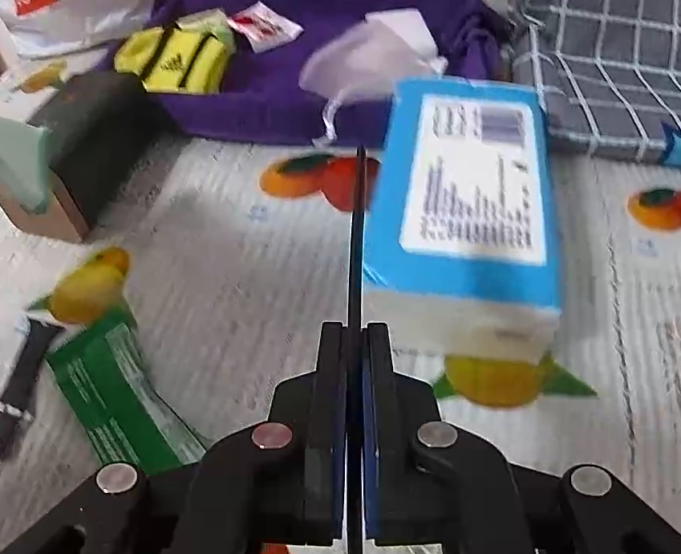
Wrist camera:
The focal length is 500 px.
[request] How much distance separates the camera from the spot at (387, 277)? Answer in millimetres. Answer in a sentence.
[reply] From the viewpoint of this photo, the spot at (387, 277) is 206 millimeters away.
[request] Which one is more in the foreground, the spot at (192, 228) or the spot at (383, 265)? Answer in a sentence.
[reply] Out of the spot at (192, 228) and the spot at (383, 265), closest to the camera is the spot at (383, 265).
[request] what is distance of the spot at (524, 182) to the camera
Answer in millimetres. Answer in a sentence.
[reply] From where the picture was taken, the spot at (524, 182) is about 226 millimeters away.
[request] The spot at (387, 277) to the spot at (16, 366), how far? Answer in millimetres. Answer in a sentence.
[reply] The spot at (16, 366) lies at a distance from the spot at (387, 277) of about 230 millimeters.
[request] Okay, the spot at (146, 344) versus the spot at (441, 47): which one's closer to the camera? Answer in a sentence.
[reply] Between the spot at (441, 47) and the spot at (146, 344), the nearer to the camera turns out to be the spot at (146, 344).
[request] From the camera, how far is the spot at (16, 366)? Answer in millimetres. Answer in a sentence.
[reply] The camera sees the spot at (16, 366) at a depth of 253 millimeters.
